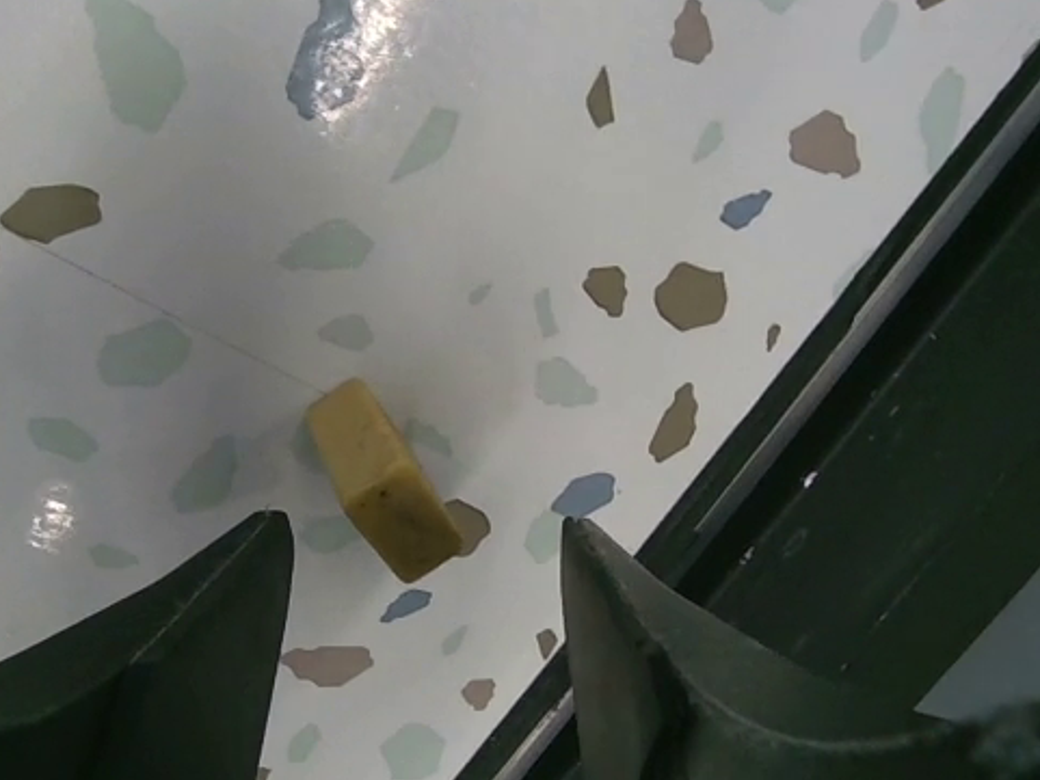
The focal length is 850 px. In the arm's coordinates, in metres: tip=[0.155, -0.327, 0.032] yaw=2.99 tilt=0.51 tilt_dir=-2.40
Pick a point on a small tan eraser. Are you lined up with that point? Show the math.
Small tan eraser: at (392, 502)
Going straight down, the gripper lands at: (423, 528)
Error right in the image: about -0.007 m
Error up in the image: about 0.013 m
Image right, in the arm's axes = (cos(yaw), sin(yaw)) = (cos(2.99), sin(2.99)) = (-0.989, 0.151)
Image up, in the arm's axes = (-sin(yaw), cos(yaw)) = (-0.151, -0.989)
Move = error right * image right + error up * image up = -0.007 * (-0.989, 0.151) + 0.013 * (-0.151, -0.989) = (0.005, -0.014) m
New position = tip + move = (0.155, -0.327) + (0.005, -0.014) = (0.160, -0.341) m
Distance to move = sqrt(0.005^2 + (-0.014)^2) = 0.015 m
Lined up (within 0.02 m)? 0.015 < 0.02, so yes
